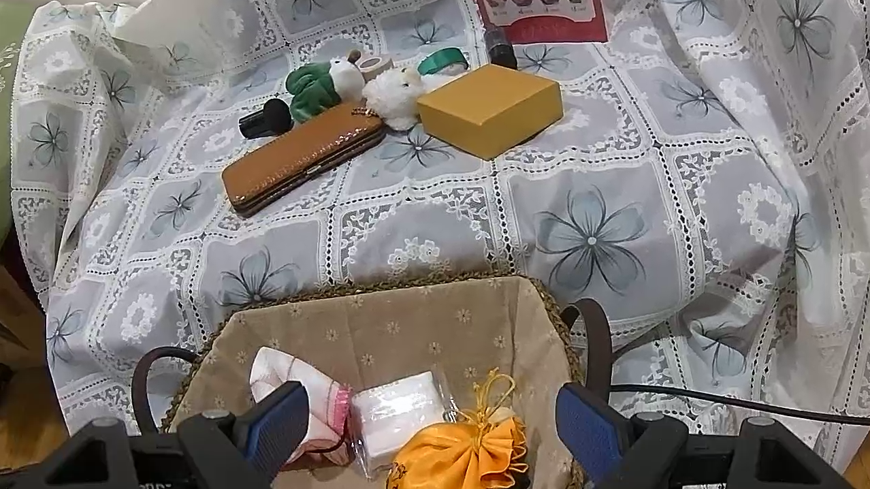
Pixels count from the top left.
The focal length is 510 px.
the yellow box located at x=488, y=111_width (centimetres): 10.2
